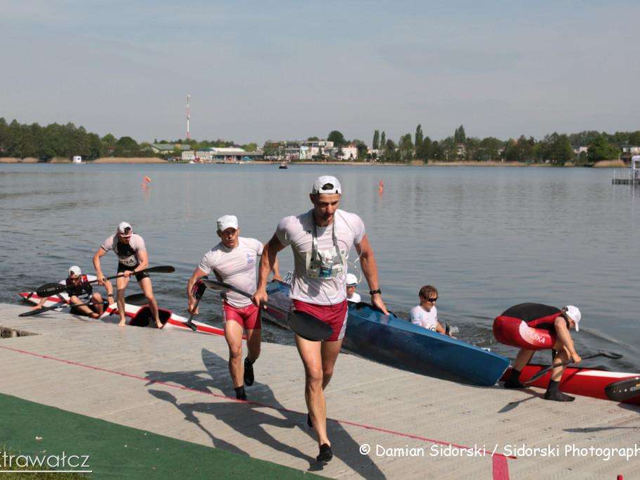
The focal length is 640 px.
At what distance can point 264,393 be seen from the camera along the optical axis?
704 cm

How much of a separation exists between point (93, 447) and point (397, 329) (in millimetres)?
4548

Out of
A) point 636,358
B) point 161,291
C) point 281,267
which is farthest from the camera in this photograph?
point 281,267

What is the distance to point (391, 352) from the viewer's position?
8.87 meters

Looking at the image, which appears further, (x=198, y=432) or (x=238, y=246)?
(x=238, y=246)

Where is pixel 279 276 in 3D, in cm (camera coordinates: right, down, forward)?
(-65, 59, 1028)

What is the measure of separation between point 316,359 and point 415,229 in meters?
28.0

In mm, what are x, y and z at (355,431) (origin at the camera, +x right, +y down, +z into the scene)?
(318, 1726, 5786)

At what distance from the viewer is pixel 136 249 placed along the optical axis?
11320 millimetres

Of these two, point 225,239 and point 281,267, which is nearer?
point 225,239

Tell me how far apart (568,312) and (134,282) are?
46.8ft

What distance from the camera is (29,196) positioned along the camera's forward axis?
186ft

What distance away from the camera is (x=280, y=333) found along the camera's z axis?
13.7 metres

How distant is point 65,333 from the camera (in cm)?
1016

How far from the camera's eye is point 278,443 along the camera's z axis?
5.51 meters

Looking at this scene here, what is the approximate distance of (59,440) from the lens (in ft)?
17.7

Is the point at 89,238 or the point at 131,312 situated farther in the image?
the point at 89,238

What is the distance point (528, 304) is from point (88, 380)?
5.17 metres

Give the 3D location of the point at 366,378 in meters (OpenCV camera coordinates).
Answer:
(0.55, 1.64, 7.62)

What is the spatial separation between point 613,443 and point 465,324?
8583 millimetres

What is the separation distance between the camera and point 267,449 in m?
5.37

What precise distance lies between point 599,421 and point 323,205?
3.73 metres

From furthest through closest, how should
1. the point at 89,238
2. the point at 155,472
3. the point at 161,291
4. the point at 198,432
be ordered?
the point at 89,238, the point at 161,291, the point at 198,432, the point at 155,472
